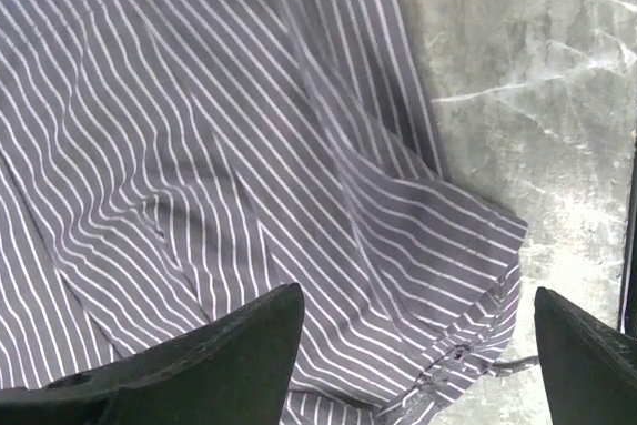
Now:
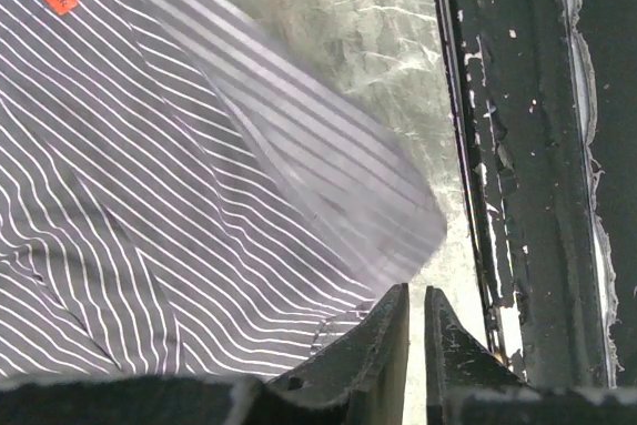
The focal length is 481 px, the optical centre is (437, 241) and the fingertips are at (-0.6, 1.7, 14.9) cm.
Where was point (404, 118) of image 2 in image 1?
[578, 127]
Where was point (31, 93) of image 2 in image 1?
[181, 35]
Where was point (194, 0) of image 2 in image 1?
out of view
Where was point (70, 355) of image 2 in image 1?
[177, 316]
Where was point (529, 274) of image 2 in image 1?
out of view
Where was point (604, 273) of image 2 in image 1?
out of view
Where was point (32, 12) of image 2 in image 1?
out of view
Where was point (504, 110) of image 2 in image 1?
out of view
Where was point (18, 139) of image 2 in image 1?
[162, 83]
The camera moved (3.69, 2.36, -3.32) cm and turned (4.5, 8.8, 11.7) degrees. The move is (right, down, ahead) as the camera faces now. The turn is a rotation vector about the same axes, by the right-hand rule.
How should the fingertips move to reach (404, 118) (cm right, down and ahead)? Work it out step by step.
In image 1: (578, 127)
Lens distortion: small
Without the rotation = (578, 127) rotated by (-4.5, -8.8, -11.7) degrees = (479, 151)
Parallax in x = 479 - 404 = 75 px
Pixels from centre = 479 - 437 = 42 px
Depth = (focal length · move right - pixels from centre · move ahead) / parallax = (481 · 3.69 - 42 · (-3.32)) / 75 = (1774.89 - (-139.44)) / 75 = 1914.33 / 75 = 25.5 cm
Right of the camera = (x - centre x) · depth / focal length = (404 - 437) · 25.5 / 481 = -1.7 cm
Down from the camera = (y - centre y) · depth / focal length = (118 - 241) · 25.5 / 481 = -6.5 cm
Offset = (right, down, depth) - fingertips = (-1.7, -6.5, 25.5) - (-0.6, 1.7, 14.9) = (-1.1, -8.2, 10.6) cm
Between the fingers? no
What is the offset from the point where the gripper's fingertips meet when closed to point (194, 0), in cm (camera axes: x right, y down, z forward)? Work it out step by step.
In image 1: out of view, so can't triangulate
Depth ≈ 22.6 cm
Right of the camera ≈ -11.5 cm
Down from the camera ≈ -11.5 cm
Offset = (right, down, depth) - fingertips = (-11.5, -11.5, 22.6) - (-0.6, 1.7, 14.9) = (-10.9, -13.2, 7.7) cm
Between the fingers? no
